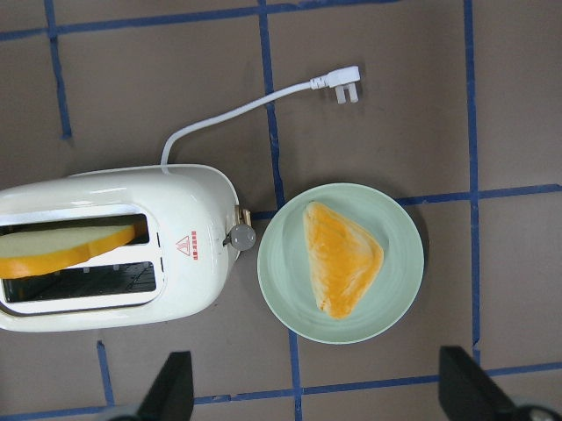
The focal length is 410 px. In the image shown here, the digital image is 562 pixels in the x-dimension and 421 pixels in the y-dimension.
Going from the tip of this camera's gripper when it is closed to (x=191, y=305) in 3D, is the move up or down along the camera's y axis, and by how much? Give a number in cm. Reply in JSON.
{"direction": "down", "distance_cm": 2.4}

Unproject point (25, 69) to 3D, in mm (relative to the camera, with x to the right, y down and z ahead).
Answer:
(-303, -161, 469)

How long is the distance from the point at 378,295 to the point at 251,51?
13.10 inches

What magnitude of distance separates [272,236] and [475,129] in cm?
27.7

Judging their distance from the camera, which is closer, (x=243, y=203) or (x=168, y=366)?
(x=168, y=366)

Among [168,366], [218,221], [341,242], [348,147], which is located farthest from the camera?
[348,147]

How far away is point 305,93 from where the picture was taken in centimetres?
47.9

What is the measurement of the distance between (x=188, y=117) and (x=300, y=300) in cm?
26.3

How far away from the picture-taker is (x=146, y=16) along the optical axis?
18.23 inches

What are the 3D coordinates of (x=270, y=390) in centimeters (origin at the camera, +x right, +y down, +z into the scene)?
(-2.1, 24.1, 53.3)

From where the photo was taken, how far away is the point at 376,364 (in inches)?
20.88

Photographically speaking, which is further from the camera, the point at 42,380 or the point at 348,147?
the point at 42,380

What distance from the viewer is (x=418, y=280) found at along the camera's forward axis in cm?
49.0

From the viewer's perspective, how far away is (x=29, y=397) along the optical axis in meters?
0.528

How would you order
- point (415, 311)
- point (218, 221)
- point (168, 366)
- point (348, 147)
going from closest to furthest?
1. point (168, 366)
2. point (218, 221)
3. point (348, 147)
4. point (415, 311)

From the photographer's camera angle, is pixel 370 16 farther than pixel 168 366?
Yes

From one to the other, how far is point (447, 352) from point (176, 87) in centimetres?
42.8

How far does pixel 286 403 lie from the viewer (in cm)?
53.6

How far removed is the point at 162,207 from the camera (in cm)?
33.5

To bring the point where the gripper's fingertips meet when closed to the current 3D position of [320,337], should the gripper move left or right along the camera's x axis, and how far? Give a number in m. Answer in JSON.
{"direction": "right", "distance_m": 0.032}

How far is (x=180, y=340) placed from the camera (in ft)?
1.707

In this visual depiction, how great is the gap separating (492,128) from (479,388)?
44.6 cm

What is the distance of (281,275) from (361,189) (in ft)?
0.475

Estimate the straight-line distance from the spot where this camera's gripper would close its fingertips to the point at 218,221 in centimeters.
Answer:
20.8

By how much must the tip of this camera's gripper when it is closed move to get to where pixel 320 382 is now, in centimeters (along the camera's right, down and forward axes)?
(3.4, 17.0, 37.3)

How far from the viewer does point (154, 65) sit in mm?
471

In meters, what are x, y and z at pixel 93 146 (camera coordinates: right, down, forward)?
(-0.229, -0.073, 0.483)
